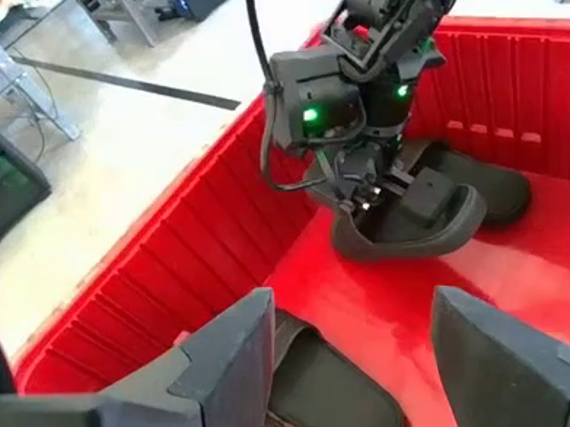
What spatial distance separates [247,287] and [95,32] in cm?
415.7

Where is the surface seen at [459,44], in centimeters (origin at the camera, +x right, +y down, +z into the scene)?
(19.1, -18.4, 50.5)

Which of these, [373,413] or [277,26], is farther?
[277,26]

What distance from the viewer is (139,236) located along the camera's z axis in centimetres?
48.4

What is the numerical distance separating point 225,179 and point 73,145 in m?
2.766

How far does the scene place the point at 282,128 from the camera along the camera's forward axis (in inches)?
15.52

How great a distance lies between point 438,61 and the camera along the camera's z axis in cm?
39.6

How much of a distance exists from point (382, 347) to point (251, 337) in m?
0.470

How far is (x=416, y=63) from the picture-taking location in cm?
38.2

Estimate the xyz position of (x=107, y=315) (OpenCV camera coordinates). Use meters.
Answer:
(-0.175, 0.101, 0.474)

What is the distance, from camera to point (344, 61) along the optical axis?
378 mm

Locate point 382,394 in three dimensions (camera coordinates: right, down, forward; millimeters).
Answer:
(98, 181, 463)

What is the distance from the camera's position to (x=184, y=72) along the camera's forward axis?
9.901ft

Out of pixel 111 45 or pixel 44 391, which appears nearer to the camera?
pixel 44 391

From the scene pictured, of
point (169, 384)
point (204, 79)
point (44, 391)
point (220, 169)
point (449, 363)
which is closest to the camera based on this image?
point (169, 384)

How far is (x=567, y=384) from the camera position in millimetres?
59

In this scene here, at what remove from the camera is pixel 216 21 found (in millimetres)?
3313

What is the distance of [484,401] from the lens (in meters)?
0.077

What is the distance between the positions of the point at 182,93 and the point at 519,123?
8.366ft

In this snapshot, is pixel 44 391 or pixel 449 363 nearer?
pixel 449 363

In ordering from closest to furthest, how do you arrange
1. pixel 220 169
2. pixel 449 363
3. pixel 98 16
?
pixel 449 363, pixel 220 169, pixel 98 16

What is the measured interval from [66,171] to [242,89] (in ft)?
3.735

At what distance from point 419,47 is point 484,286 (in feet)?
0.909
